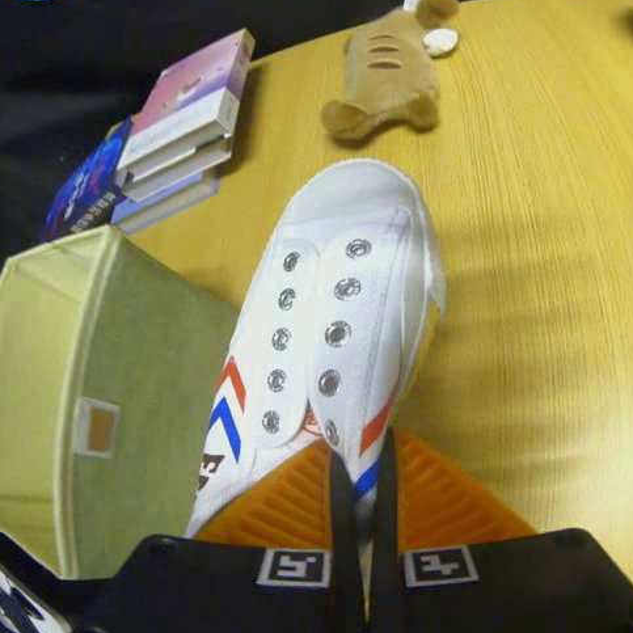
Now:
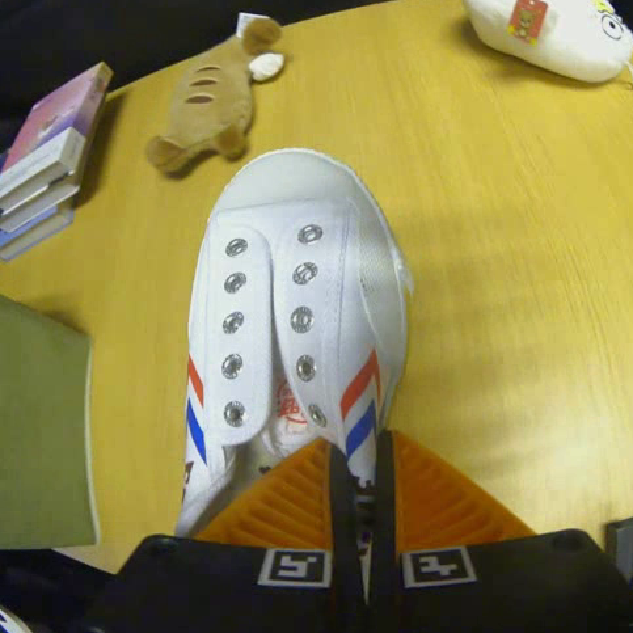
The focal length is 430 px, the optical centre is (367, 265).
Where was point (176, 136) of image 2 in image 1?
[361, 101]
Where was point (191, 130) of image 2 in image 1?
[379, 96]
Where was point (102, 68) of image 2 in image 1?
[245, 35]
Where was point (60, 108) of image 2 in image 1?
[203, 71]
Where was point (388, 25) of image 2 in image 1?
[555, 12]
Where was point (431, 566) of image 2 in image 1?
on the gripper
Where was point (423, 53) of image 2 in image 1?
[604, 42]
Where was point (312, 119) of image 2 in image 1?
[505, 97]
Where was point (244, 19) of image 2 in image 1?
out of view
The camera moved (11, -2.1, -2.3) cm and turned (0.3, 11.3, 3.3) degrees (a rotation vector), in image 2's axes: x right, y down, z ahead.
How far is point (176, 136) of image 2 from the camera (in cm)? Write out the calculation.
In image 1: (361, 101)
Lens distortion: too large to triangulate
Depth by eye ≈ 40.7 cm
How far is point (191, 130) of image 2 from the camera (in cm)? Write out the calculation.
In image 1: (379, 96)
Lens distortion: too large to triangulate
Depth by eye ≈ 40.6 cm
